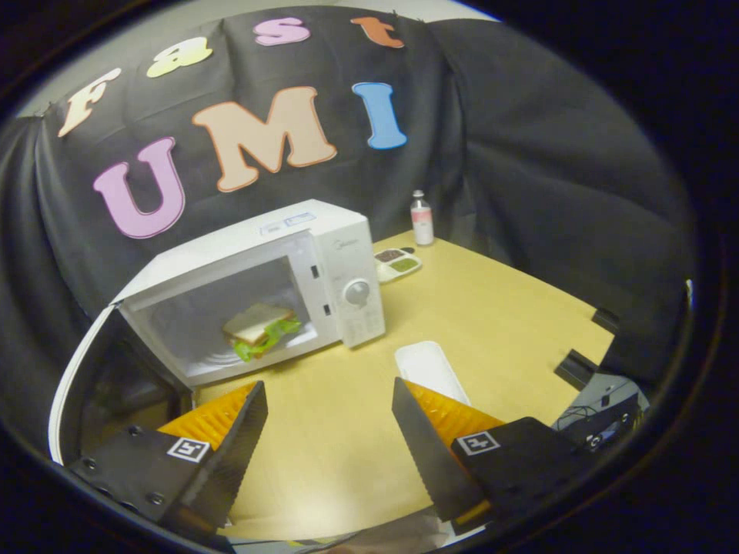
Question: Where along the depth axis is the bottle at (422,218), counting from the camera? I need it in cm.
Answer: 69.0 centimeters or so.

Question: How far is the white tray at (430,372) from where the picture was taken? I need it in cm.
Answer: Its depth is about 32.6 centimeters.

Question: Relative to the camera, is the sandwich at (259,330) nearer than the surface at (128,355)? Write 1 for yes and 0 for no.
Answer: 0

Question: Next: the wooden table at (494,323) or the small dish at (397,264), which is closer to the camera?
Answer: The wooden table, it seems.

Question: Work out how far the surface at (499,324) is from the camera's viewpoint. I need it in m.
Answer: It's 0.419 meters away.

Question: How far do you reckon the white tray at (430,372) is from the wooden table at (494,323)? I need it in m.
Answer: It's about 0.188 meters.

